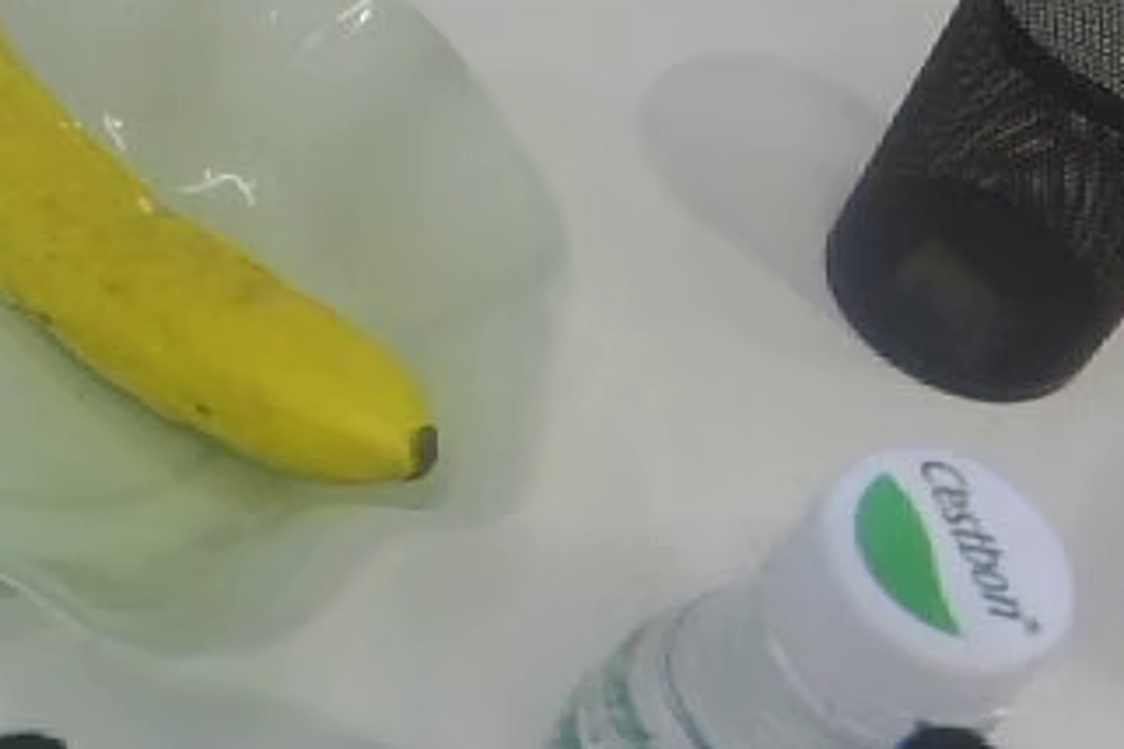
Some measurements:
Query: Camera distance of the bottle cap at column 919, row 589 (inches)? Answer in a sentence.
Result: In camera coordinates, the bottle cap at column 919, row 589 has a depth of 7.7 in.
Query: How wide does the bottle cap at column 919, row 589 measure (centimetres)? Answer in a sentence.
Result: The width of the bottle cap at column 919, row 589 is 3.4 cm.
